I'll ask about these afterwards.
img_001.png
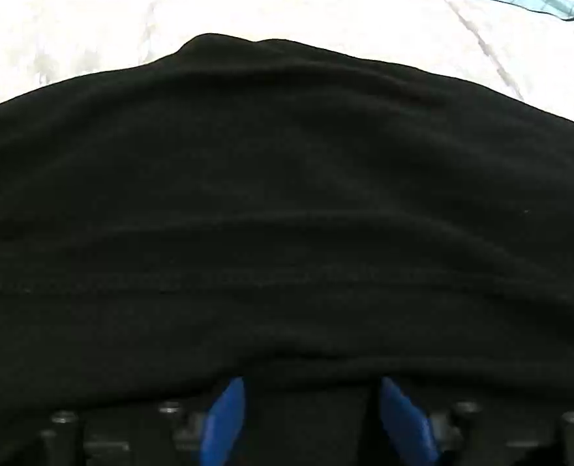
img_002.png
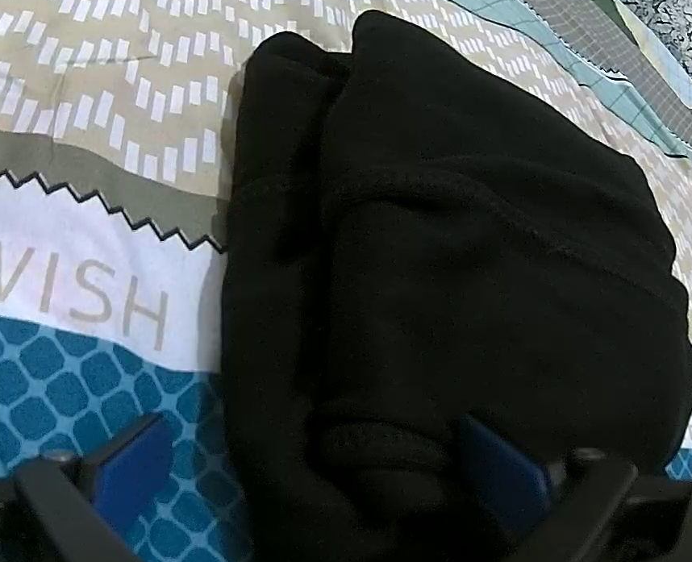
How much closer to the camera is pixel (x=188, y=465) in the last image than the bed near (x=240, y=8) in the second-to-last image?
14.2 centimetres.

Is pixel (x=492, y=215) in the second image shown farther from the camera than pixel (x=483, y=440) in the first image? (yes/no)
Yes.

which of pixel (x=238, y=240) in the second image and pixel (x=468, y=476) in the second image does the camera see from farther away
Pixel (x=238, y=240) in the second image.

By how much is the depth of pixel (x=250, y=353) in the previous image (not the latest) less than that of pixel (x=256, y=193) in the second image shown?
3.9 centimetres.

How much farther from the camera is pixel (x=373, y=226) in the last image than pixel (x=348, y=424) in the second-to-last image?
2.5 centimetres.

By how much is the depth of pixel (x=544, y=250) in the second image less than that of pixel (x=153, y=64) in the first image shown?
3.9 centimetres.

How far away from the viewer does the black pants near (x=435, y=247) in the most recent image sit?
15.9 centimetres.

